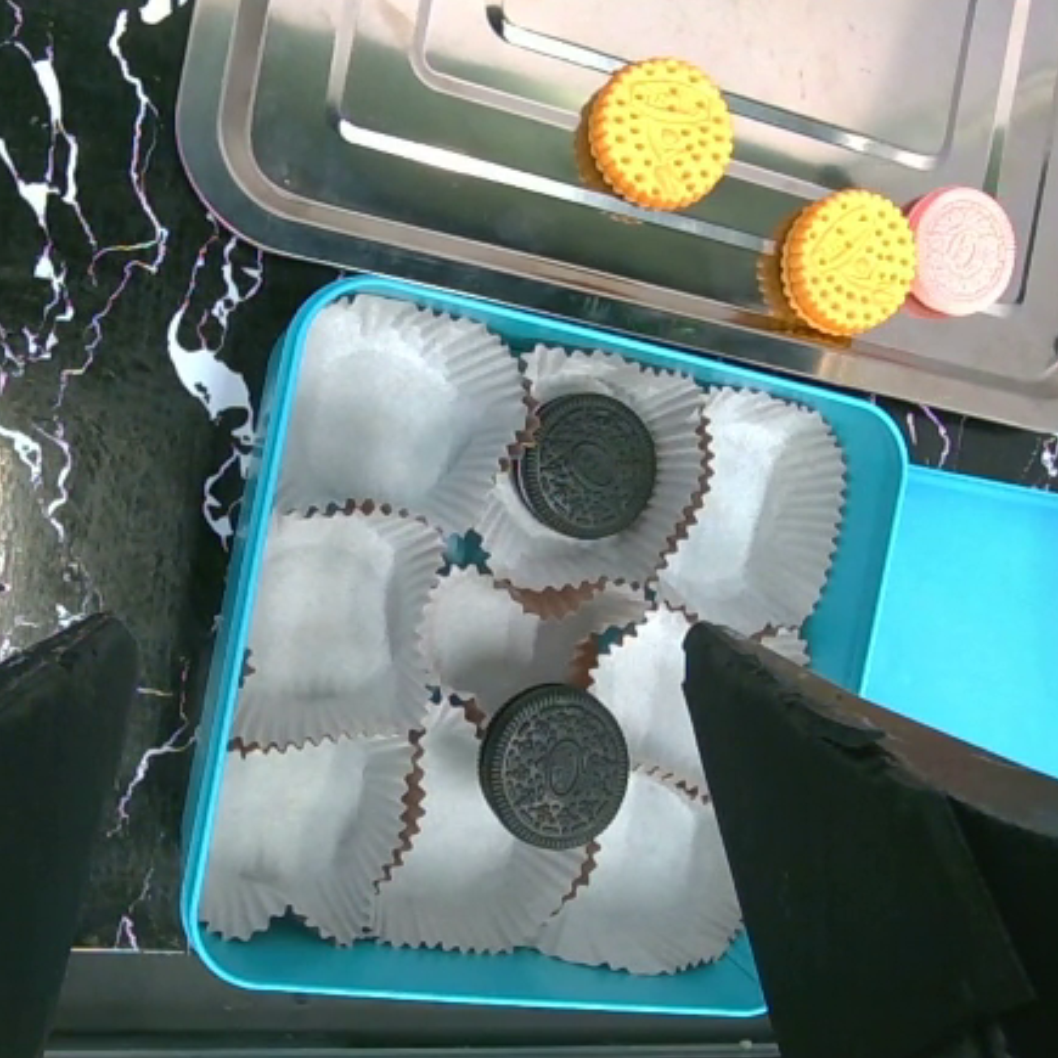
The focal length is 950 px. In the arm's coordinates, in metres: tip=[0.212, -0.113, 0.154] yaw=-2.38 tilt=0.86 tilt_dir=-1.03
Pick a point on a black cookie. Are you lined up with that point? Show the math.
Black cookie: at (553, 762)
Spot straight below the gripper: (303, 568)
Error right in the picture ≈ 0.067 m
Error up in the picture ≈ -0.053 m
Picture right, in the arm's axes = (cos(yaw), sin(yaw)) = (cos(-2.38), sin(-2.38)) = (-0.724, -0.690)
Picture up, in the arm's axes = (-sin(yaw), cos(yaw)) = (0.690, -0.724)
Move = error right · picture right + error up · picture up = 0.067 · (-0.724, -0.690) + (-0.053) · (0.690, -0.724) = (-0.085, -0.008) m
Target = tip + move = (0.212, -0.113) + (-0.085, -0.008) = (0.127, -0.121) m
Distance to move = √((-0.085)² + (-0.008)²) = 0.085 m
Lined up (within 0.02 m)? 0.085 ≥ 0.02, so no
